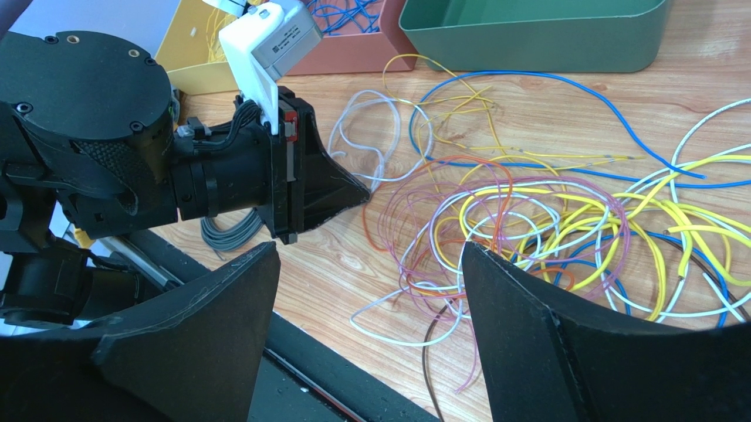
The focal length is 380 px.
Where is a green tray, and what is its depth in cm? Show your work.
Position in the image: (538, 36)
Opposite edges: (407, 36), (662, 36)
Size in pixels = 662 - 407 = 255 px
True size ≈ 17.3 cm
Depth = focal length * true size / size in pixels = 380 * 17.3 / 255 = 25.8 cm
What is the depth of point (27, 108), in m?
0.141
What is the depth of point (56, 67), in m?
0.150
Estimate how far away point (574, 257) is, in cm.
24.8
